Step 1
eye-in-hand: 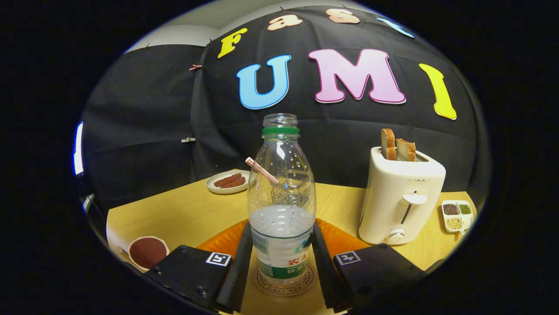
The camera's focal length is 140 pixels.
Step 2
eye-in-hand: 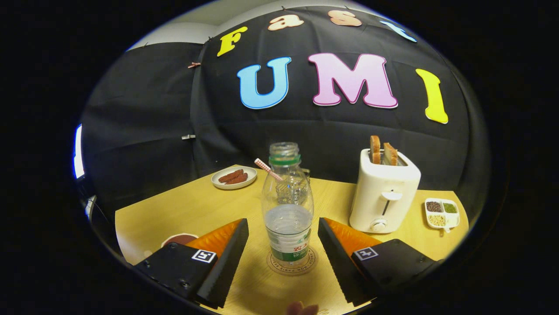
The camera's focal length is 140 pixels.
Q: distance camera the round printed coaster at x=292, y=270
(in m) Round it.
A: 0.16 meters
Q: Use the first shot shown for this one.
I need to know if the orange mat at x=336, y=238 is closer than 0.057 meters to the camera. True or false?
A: False
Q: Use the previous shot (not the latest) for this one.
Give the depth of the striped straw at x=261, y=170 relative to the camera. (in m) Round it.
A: 0.10 meters
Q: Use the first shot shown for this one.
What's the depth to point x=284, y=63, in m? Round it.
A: 0.48 meters
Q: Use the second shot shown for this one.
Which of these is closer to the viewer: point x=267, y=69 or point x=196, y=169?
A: Point x=267, y=69
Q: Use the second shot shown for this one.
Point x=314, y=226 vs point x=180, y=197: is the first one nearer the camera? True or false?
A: True
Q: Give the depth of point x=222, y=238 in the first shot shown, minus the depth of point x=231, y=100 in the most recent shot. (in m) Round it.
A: -0.61 meters
